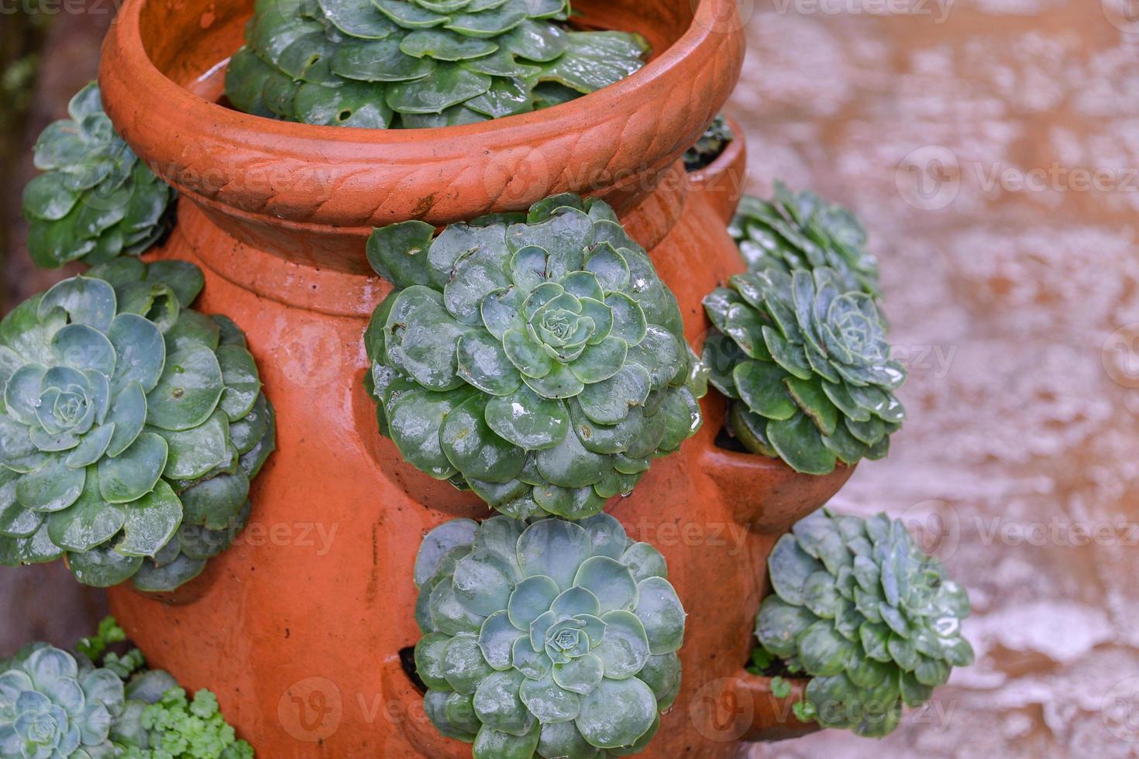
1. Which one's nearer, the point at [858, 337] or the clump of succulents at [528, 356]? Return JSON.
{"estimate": "clump of succulents at [528, 356]"}
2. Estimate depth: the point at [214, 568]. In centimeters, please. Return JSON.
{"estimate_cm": 75.9}
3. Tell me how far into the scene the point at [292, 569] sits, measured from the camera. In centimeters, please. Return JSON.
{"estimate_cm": 74.3}
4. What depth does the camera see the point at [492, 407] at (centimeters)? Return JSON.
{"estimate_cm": 64.7}
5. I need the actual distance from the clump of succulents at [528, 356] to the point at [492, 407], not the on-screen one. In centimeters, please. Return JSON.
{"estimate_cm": 2.4}
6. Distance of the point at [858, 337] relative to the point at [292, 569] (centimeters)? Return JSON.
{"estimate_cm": 27.6}
